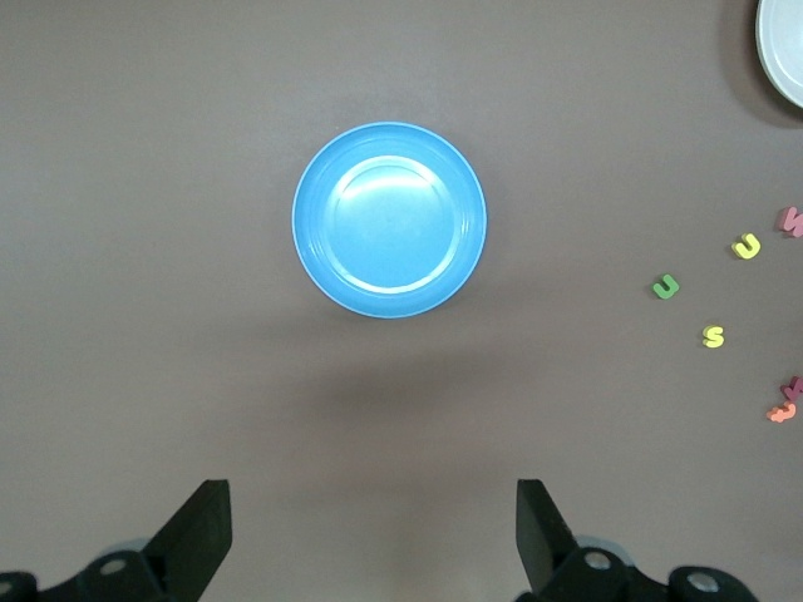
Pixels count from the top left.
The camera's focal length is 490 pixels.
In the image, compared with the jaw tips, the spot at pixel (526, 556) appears lower.
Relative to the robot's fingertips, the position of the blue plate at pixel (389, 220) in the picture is higher.
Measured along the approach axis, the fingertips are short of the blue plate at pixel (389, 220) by 35.8 centimeters.
